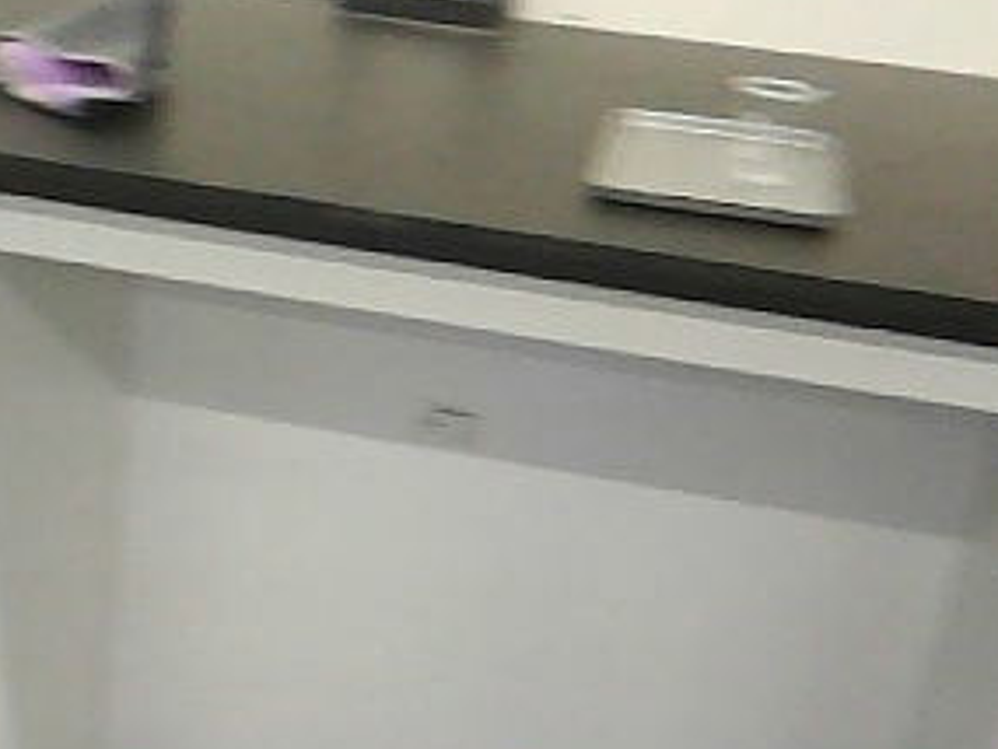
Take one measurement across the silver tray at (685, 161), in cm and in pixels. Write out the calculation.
Actual span ≈ 15.9 cm
Opposite edges: (592, 149), (846, 182)
Apparent span = √((846 - 592)² + (182 - 149)²) = 256 px
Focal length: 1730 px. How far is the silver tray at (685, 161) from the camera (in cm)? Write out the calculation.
Depth = focal length × actual span / apparent span = 1730 × 15.9 / 256 = 107.4 cm
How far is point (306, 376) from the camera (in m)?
1.43
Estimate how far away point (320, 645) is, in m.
1.53
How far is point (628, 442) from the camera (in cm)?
138.2
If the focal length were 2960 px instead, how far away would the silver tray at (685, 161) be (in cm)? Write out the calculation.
Depth = focal length × actual span / apparent span = 2960 × 15.9 / 256 = 183.8 cm
